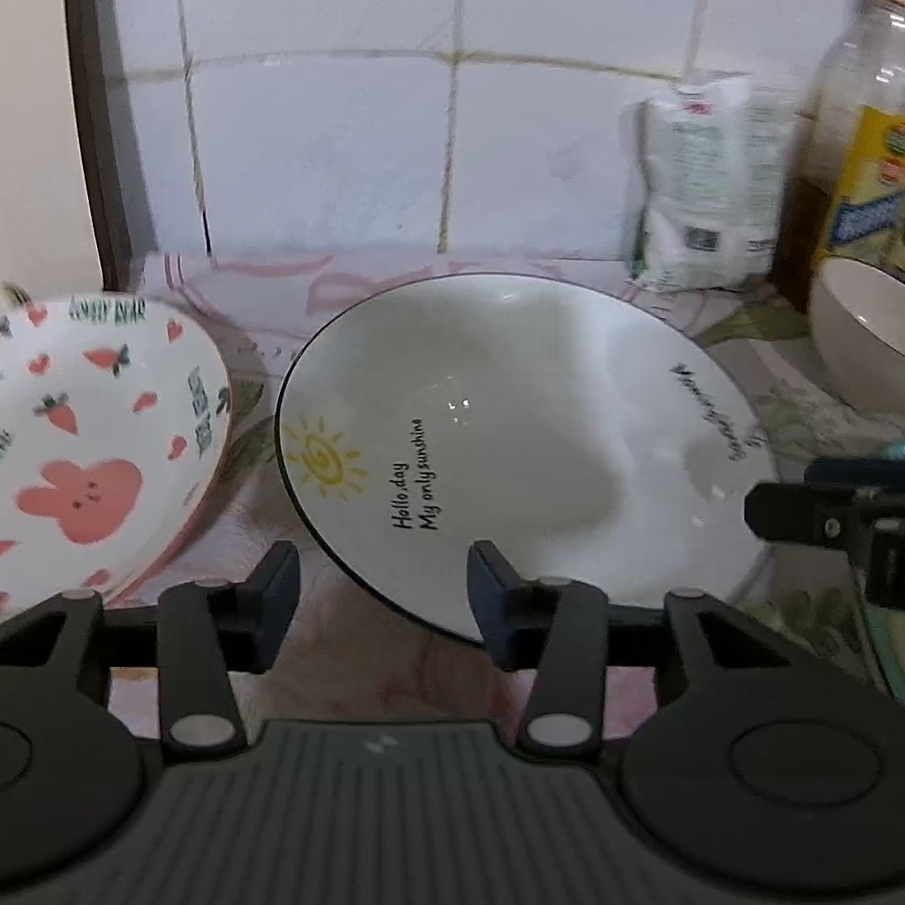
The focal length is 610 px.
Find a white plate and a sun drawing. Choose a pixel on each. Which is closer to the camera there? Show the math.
White plate: pixel (544, 419), depth ≈ 26.6 cm
Sun drawing: pixel (322, 463), depth ≈ 21.7 cm
Depths: 21.7 < 26.6
Closer: sun drawing
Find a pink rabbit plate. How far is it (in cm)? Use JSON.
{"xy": [50, 452], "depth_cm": 24.6}
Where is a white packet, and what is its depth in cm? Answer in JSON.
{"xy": [717, 143], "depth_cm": 29.6}
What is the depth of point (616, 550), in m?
0.212
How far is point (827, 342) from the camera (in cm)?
27.3
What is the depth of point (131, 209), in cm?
34.7
